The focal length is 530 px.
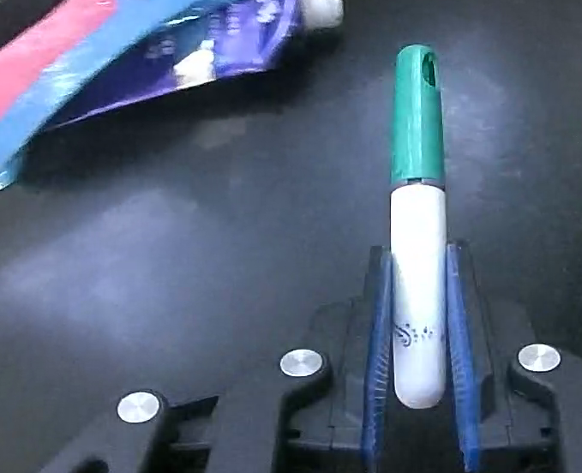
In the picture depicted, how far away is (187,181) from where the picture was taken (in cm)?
18.6

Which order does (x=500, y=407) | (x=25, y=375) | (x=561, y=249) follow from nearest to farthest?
1. (x=500, y=407)
2. (x=561, y=249)
3. (x=25, y=375)

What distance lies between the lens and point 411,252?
0.380 ft

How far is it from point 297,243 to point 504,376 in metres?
0.10

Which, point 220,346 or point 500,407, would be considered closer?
point 500,407

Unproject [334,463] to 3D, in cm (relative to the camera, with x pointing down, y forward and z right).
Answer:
(3.3, 7.1, 0.5)

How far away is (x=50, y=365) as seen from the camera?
17.0 cm

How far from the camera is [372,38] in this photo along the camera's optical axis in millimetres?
194

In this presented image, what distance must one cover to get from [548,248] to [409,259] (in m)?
0.06

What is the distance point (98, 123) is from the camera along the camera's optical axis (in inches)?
8.03

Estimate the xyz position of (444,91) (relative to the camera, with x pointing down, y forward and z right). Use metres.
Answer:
(-0.052, 0.179, 0.055)

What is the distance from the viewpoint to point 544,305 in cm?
14.5

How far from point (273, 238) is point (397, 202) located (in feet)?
0.20

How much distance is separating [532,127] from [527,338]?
4.31 inches

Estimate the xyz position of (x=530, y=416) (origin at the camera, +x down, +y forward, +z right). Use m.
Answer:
(0.028, 0.068, 0.033)

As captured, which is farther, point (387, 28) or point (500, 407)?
point (387, 28)

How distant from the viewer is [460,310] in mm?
92

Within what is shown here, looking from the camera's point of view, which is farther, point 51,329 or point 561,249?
point 51,329

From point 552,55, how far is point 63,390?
0.720 ft

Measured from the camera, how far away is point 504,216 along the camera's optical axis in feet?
0.52

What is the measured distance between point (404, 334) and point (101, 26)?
147 mm

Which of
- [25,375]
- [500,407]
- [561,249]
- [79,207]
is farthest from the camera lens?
[79,207]

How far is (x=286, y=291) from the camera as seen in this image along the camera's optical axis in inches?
6.46
